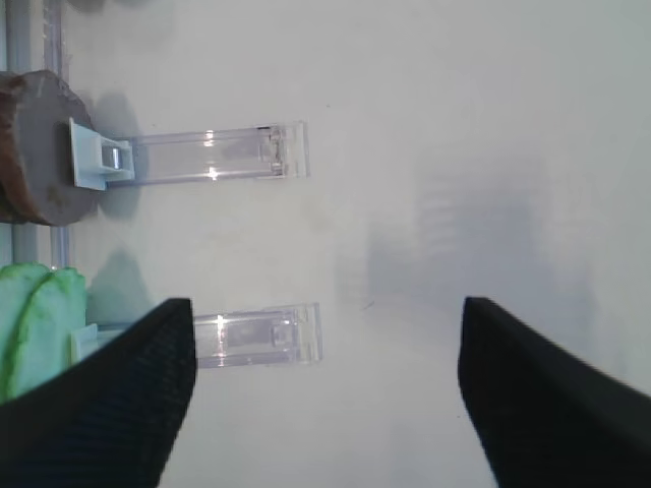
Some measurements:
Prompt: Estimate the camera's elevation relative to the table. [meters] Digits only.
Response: 0.338

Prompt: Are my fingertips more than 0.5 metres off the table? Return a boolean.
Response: False.

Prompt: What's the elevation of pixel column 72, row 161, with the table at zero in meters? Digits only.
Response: 0.048

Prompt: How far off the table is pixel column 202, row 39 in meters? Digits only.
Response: 0.000

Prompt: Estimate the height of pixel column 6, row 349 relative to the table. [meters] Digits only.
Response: 0.103

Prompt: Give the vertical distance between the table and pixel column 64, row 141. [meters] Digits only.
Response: 0.049

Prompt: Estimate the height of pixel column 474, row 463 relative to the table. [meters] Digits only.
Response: 0.000

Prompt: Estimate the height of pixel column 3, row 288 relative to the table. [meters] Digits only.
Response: 0.097

